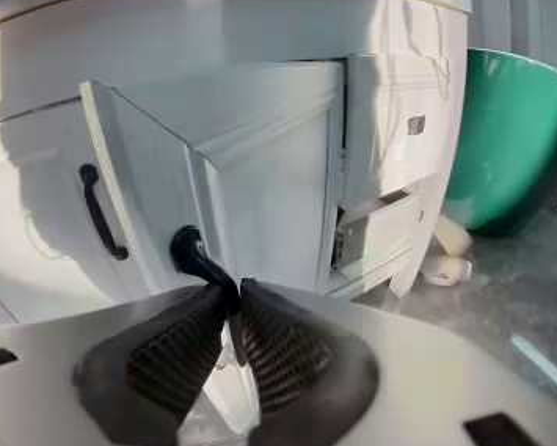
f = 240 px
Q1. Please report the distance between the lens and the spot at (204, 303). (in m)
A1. 0.099 metres.

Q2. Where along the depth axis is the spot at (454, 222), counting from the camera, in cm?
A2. 93.0 centimetres.

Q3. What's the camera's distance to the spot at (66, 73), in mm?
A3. 127 millimetres.

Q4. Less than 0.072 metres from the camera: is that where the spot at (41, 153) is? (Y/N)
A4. N.

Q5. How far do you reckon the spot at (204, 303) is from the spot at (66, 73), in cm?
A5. 22.1 centimetres.

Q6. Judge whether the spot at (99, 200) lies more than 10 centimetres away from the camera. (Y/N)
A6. Y.

